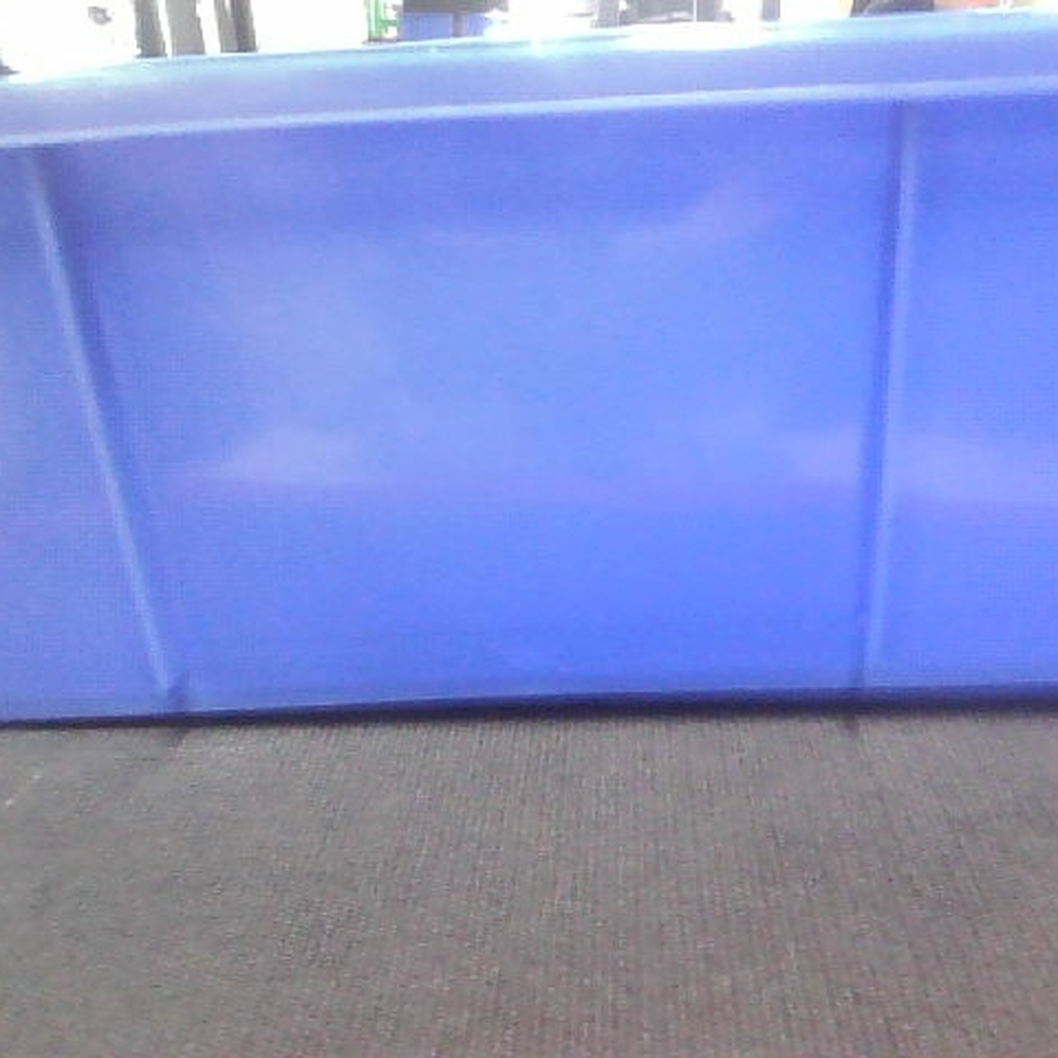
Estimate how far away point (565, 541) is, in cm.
28.3
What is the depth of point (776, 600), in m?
0.29
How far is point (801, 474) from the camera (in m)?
0.28
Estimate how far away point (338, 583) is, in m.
0.29
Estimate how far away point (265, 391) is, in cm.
26.7
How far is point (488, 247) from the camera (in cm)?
25.1
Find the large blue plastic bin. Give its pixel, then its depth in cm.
(849, 353), 26.1 cm
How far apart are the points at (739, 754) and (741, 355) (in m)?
0.11
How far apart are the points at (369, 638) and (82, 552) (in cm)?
8.0
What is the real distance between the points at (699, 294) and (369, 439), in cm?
8.9
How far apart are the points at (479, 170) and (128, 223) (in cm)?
8.4
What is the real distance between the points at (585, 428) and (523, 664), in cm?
7.3
